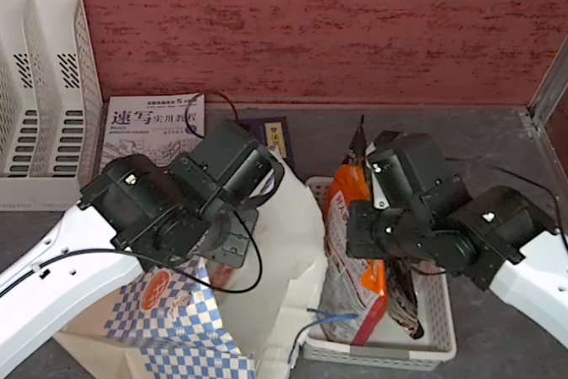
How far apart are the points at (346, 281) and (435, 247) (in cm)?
29.4
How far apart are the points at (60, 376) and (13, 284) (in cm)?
50.7
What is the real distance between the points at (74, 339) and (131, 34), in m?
0.581
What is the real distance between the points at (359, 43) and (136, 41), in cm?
42.0
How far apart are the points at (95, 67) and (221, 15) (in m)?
0.257
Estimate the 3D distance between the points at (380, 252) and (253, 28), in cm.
57.2
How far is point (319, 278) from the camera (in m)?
0.820
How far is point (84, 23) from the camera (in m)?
1.069
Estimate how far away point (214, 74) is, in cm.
121.3
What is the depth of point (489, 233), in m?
0.513
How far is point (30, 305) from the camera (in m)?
0.435
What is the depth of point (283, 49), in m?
1.160
